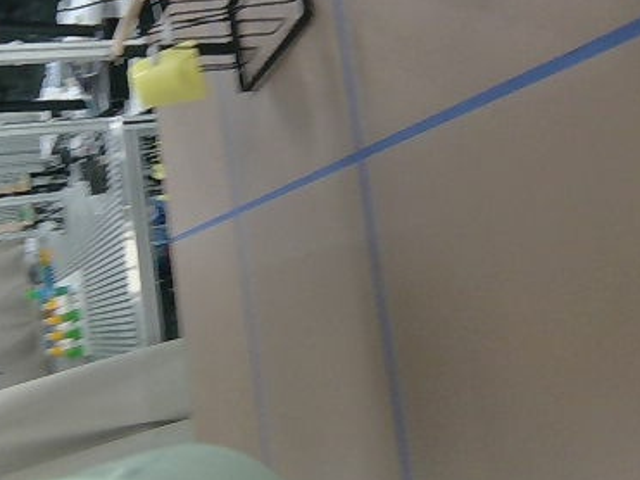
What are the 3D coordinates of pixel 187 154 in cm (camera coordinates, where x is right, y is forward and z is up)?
(-23.2, 137.2, 14.9)

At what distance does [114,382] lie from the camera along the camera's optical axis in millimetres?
2003

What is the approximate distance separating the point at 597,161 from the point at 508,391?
0.210m

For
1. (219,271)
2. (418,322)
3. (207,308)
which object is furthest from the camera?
(207,308)

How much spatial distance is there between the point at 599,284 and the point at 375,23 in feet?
1.098

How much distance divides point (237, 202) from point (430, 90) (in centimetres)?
52.9

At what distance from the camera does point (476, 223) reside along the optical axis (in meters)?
0.647

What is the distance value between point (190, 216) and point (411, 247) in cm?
72.5

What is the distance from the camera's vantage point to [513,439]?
2.122 feet

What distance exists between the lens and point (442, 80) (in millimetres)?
659

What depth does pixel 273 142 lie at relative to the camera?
3.296ft

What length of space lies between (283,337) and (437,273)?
39.2 centimetres

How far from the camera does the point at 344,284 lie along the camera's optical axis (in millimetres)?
873

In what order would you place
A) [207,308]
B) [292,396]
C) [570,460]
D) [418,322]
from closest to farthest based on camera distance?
[570,460], [418,322], [292,396], [207,308]

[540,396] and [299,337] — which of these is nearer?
[540,396]

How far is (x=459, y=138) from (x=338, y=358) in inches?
13.78

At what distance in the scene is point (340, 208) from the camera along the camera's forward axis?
85.8 cm

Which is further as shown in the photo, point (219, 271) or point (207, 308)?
point (207, 308)

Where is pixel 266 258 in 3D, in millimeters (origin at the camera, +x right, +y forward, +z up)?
(-73, 1081, -24)

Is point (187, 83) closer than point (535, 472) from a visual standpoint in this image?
No

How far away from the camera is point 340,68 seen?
0.815 m

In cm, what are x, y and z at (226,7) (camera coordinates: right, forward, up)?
(-12.9, 107.9, 32.2)

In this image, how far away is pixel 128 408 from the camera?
2006 mm
